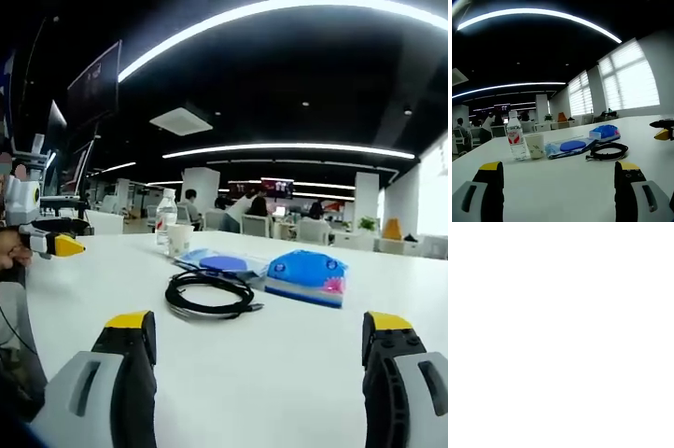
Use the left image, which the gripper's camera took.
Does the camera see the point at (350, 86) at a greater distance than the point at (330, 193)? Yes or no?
No.
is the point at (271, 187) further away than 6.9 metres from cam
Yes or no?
No.
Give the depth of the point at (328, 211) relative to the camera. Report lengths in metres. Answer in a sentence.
The camera is 4.91 metres from the point at (328, 211).
